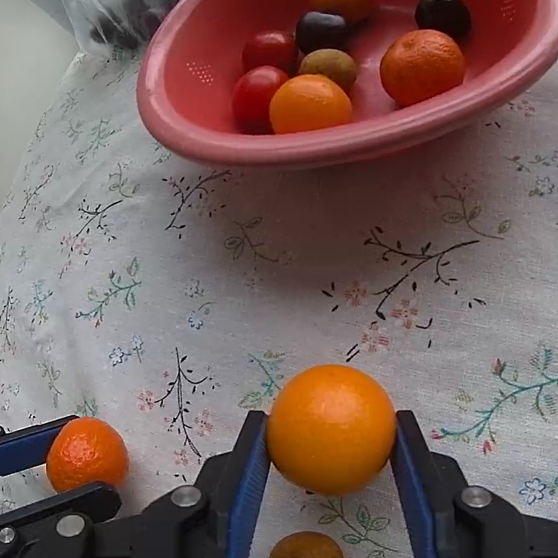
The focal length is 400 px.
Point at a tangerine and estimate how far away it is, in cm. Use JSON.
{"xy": [333, 420], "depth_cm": 10.1}
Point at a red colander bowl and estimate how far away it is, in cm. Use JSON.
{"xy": [202, 29], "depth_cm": 16.7}
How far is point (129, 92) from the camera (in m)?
0.241
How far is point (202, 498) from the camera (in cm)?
7.7
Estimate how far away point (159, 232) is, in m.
0.199
